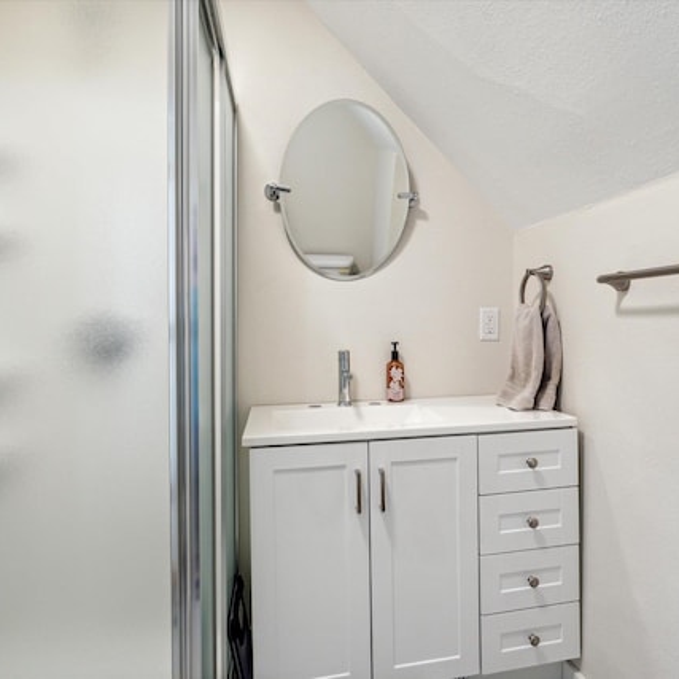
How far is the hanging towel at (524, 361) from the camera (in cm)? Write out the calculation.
Endpoints: (536, 299), (513, 410)
Physical span ~ 36.7 cm
Span in the image = sqrt((536 - 513)**2 + (410 - 299)**2) = 113 px
Focal length ~ 440 px
Distance from the camera = focal length * physical span / span in the image = 440 * 36.7 / 113 = 142.9 cm
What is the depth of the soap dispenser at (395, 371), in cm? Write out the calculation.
Endpoints: (395, 341), (395, 402)
Physical span ~ 21.8 cm
Span in the image = 402 - 341 = 61 px
Distance from the camera = focal length * physical span / span in the image = 440 * 21.8 / 61 = 157.2 cm
